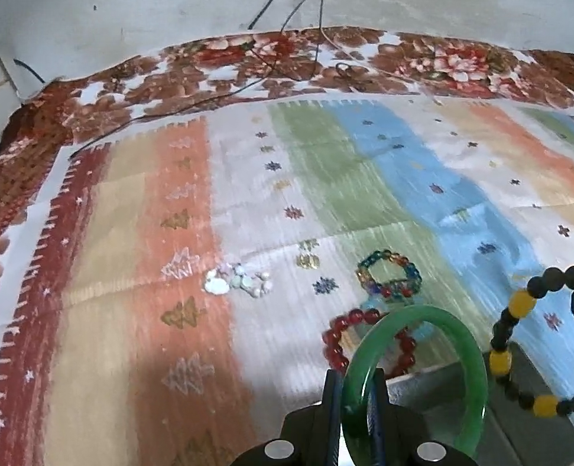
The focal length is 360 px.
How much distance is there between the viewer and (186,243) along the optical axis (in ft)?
1.26

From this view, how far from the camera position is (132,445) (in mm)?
211

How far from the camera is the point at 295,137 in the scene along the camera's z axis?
1.871ft

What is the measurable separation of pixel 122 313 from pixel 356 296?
220mm

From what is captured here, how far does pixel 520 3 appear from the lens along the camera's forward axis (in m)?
0.90

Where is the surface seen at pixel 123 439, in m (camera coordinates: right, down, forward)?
(-0.127, 0.141, 0.215)

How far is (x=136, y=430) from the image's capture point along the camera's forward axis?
0.22 metres

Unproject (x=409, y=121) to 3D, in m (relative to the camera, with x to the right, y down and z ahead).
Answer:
(0.217, -0.213, 0.624)

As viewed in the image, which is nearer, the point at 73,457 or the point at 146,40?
the point at 73,457

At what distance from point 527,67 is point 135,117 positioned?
1.10 metres

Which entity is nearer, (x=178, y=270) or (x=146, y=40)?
(x=178, y=270)

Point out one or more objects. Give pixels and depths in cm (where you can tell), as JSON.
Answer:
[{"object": "metal box", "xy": [510, 440]}, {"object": "striped cloth", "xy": [171, 270], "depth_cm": 35.3}]

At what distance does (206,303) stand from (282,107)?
464mm

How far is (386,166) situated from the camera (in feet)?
1.61

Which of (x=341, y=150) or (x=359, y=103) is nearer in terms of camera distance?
(x=341, y=150)

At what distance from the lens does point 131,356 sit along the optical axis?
0.28 m

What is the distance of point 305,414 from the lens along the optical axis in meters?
0.09

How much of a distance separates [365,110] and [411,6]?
0.61 metres
